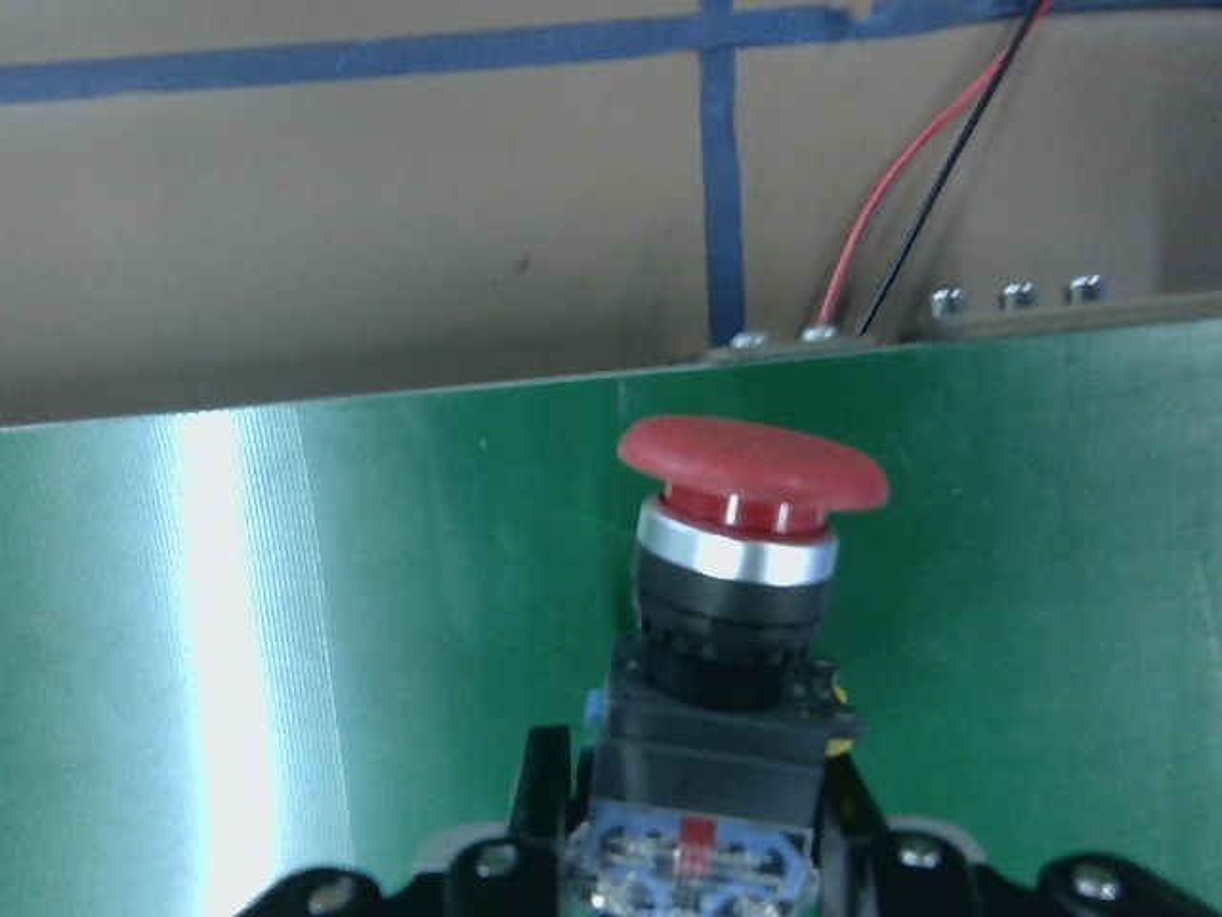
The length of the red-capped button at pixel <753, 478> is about 0.043 m.
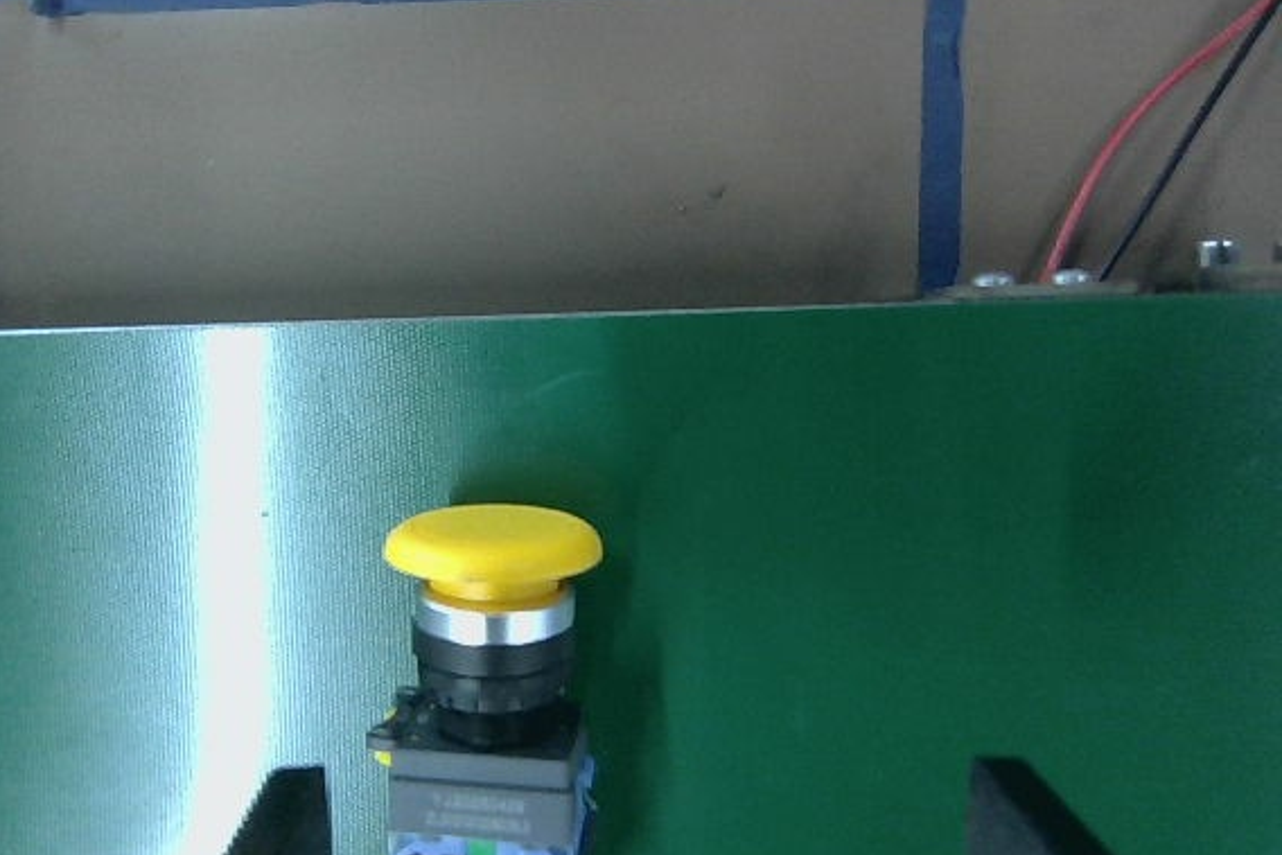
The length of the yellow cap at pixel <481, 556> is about 0.041 m.
